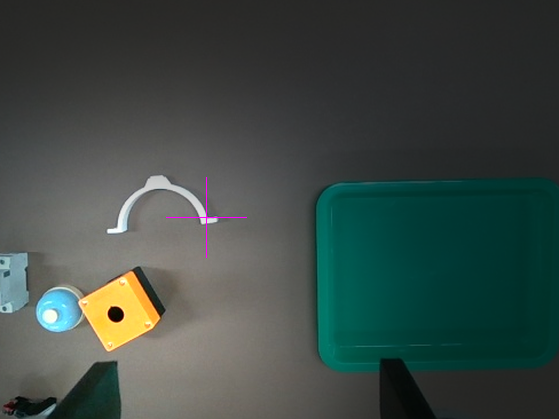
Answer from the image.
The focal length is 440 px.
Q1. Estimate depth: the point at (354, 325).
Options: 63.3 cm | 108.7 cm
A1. 63.3 cm

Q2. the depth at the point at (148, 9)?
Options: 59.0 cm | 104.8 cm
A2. 59.0 cm

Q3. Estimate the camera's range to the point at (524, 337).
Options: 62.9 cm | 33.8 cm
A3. 62.9 cm

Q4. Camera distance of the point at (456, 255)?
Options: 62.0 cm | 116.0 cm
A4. 62.0 cm

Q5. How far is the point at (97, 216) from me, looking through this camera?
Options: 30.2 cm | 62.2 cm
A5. 62.2 cm

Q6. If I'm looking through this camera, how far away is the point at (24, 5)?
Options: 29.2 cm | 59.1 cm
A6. 59.1 cm

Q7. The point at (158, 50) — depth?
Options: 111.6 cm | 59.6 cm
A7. 59.6 cm

